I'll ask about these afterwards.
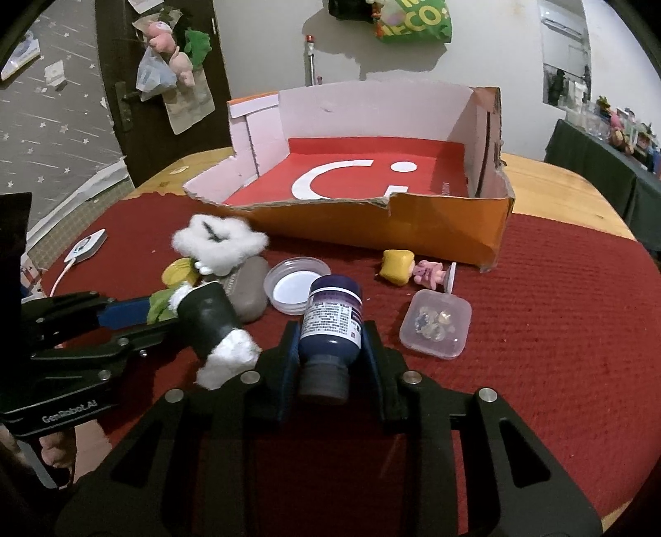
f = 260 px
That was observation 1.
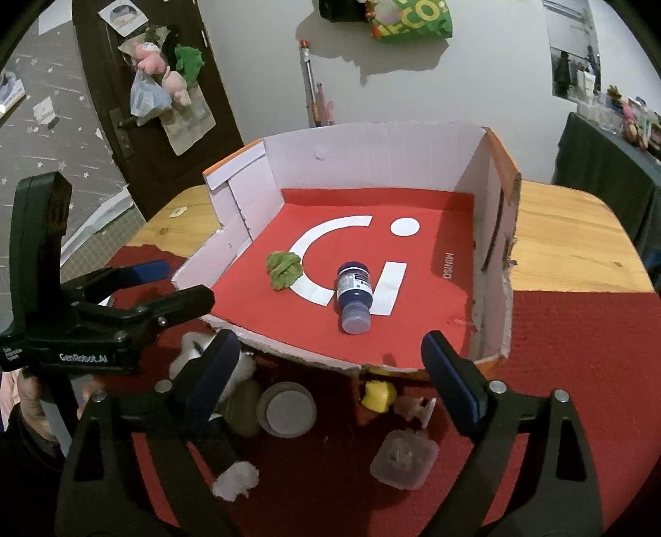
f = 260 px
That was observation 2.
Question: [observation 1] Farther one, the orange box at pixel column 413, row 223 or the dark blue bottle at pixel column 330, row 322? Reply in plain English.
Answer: When the orange box at pixel column 413, row 223 and the dark blue bottle at pixel column 330, row 322 are compared by camera distance, the farther is the orange box.

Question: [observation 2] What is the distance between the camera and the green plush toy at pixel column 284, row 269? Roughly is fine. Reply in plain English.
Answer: Measured from the camera, the green plush toy at pixel column 284, row 269 is 23 cm away.

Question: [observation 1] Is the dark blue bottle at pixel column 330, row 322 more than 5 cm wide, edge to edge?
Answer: no

